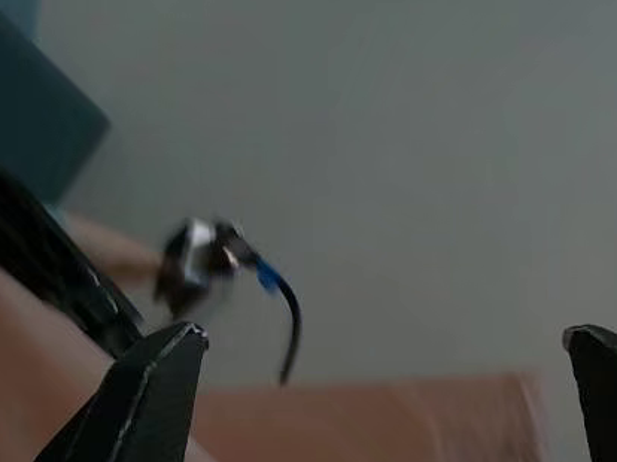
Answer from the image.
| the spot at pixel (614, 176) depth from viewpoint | 80.9 cm. |
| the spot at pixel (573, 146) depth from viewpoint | 82.0 cm. |
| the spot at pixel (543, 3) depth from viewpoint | 83.5 cm. |
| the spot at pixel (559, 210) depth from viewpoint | 81.9 cm. |
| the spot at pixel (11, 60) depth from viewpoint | 80.8 cm. |
